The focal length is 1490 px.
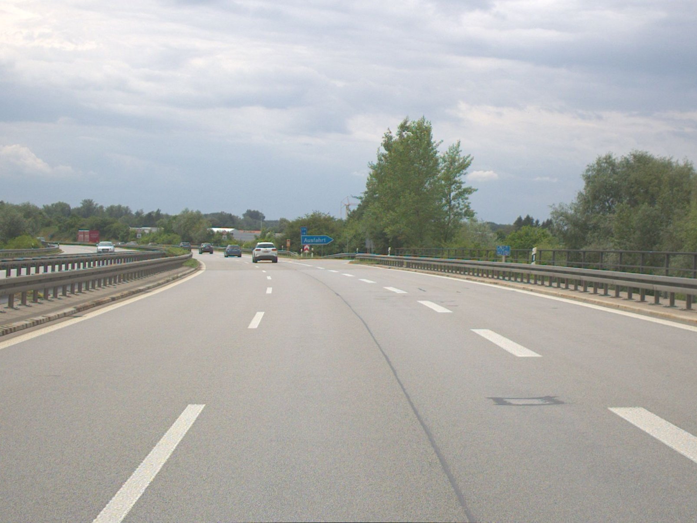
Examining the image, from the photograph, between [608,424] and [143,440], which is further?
[608,424]

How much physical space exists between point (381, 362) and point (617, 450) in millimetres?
7989

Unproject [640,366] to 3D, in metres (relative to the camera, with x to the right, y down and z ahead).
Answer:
(3.48, 1.24, 17.78)

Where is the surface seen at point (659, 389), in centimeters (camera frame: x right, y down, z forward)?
(315, 129, 1511)

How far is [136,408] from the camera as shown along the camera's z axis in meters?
13.7

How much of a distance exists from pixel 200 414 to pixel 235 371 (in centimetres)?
419

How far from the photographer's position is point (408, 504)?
8648 mm

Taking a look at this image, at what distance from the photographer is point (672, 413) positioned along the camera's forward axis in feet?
42.6

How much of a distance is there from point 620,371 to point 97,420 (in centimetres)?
681

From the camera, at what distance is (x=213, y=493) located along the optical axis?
29.7 ft

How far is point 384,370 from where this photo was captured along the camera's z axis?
1744 centimetres

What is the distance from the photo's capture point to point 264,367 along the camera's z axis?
18.0 metres

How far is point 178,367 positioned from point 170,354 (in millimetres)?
1903

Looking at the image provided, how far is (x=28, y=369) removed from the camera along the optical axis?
58.3ft

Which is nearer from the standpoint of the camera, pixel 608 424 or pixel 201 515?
pixel 201 515

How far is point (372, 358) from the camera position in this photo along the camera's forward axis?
19055 mm

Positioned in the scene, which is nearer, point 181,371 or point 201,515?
point 201,515

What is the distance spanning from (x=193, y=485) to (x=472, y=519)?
2054 millimetres

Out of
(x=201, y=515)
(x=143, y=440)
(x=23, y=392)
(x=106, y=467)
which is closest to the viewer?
(x=201, y=515)

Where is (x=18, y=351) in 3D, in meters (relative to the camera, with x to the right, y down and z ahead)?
(-4.58, 1.23, 20.66)

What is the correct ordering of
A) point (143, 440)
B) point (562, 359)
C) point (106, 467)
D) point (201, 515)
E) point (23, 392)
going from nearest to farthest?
point (201, 515), point (106, 467), point (143, 440), point (23, 392), point (562, 359)

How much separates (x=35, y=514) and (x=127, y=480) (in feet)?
4.03

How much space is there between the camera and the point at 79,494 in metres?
8.98
